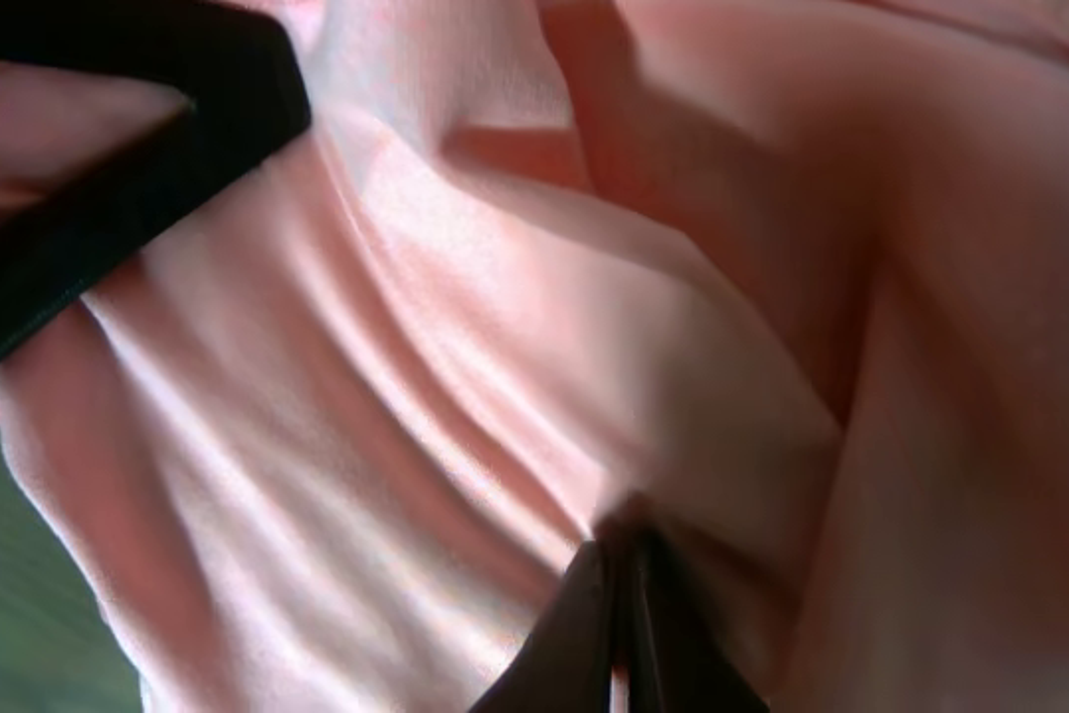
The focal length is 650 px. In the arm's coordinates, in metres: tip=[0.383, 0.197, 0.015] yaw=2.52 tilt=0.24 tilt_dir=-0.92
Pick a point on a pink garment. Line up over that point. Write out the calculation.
Pink garment: at (792, 264)
Where the gripper would land: (638, 537)
Gap right in the image ~ 0.021 m
Gap up in the image ~ 0.045 m
Image right, in the arm's axes = (cos(yaw), sin(yaw)) = (cos(2.52), sin(2.52)) = (-0.813, 0.582)
Image up, in the arm's axes = (-sin(yaw), cos(yaw)) = (-0.582, -0.813)
Move = gap right * image right + gap up * image up = 0.021 * (-0.813, 0.582) + 0.045 * (-0.582, -0.813) = (-0.043, -0.024) m
Goal = tip + move = (0.383, 0.197) + (-0.043, -0.024) = (0.340, 0.173) m
Length of the move = sqrt((-0.043)**2 + (-0.024)**2) = 0.049 m
Lined up before the move (within 0.02 m)? 0.049 >= 0.02, so no
